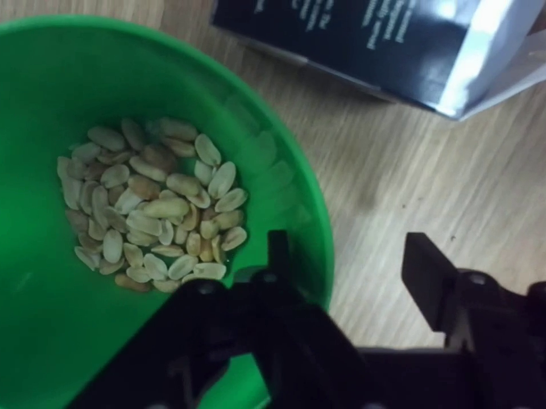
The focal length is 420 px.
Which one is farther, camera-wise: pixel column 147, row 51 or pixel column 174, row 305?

pixel column 147, row 51

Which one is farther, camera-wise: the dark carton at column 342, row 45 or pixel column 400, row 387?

dark carton at column 342, row 45

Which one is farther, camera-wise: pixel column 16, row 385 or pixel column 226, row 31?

pixel column 16, row 385

